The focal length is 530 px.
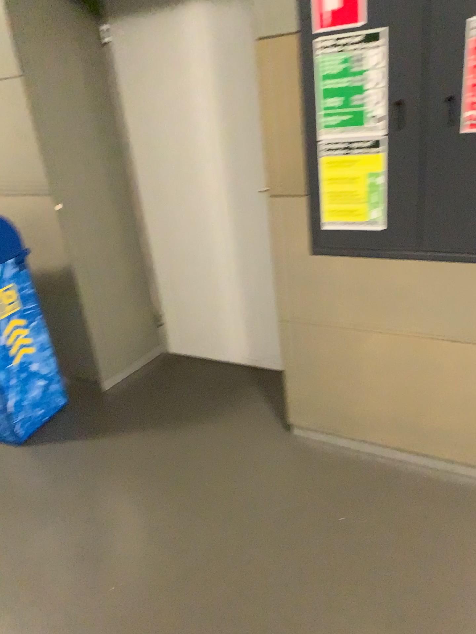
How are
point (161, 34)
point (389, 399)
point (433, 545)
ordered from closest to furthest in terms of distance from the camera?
point (433, 545) → point (389, 399) → point (161, 34)

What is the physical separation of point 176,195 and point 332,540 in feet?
5.92

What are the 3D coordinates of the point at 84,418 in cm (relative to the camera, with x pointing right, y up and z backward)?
(-77, -55, -265)

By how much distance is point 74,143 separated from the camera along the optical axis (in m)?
2.44

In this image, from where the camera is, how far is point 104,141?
2594 millimetres

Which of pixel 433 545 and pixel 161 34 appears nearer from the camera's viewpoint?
pixel 433 545

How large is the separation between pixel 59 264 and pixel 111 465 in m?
1.03

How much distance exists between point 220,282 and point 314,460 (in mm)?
1104

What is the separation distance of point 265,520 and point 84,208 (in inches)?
64.5

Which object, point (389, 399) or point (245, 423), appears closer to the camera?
point (389, 399)

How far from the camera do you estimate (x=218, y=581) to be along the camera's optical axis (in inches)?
67.0

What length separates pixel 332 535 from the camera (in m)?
1.82

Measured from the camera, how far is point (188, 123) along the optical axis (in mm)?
2539

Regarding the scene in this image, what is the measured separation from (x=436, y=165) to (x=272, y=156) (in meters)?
0.67

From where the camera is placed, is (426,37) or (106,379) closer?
(426,37)

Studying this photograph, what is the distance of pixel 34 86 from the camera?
226cm

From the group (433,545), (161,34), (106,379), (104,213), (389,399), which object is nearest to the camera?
(433,545)

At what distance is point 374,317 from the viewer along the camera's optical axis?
1.93 meters

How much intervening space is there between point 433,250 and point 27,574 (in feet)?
5.78

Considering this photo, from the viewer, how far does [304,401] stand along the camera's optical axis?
2.26 metres

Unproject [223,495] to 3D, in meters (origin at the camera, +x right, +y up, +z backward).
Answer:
(-0.05, -0.73, -2.06)

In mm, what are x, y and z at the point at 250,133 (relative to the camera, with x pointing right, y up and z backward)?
(62, 807, -2404)

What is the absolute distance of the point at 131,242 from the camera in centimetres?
285
